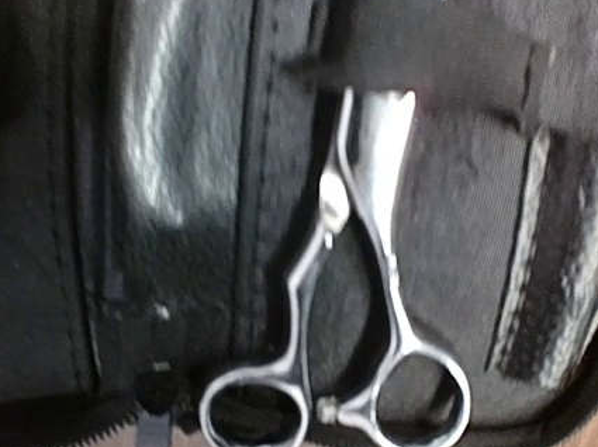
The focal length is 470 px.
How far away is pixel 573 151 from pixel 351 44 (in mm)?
47

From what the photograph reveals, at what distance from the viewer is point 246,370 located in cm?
8.8

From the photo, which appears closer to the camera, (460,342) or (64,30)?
(64,30)

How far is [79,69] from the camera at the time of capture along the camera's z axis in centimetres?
7.1

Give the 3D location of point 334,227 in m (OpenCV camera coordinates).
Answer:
(0.006, 0.001, 0.079)

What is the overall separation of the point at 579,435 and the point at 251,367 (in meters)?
0.110

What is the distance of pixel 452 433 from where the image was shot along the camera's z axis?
3.66 inches

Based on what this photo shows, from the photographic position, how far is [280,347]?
88 mm

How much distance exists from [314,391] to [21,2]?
91mm

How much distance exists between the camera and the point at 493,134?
0.260ft

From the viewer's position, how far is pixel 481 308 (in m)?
0.092

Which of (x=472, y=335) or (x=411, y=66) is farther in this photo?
(x=472, y=335)

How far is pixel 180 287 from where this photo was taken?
86mm

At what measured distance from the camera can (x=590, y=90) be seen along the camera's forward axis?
3.08 inches

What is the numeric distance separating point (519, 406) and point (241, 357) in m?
0.069

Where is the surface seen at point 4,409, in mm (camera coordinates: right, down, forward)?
(-66, 40, 85)

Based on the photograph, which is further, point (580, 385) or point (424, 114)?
point (580, 385)

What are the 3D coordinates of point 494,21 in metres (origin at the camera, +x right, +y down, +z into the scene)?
(0.033, -0.035, 0.071)

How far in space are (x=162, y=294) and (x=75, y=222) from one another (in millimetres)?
21

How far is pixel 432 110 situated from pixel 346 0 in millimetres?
23

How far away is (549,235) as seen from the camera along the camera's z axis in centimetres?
8.6
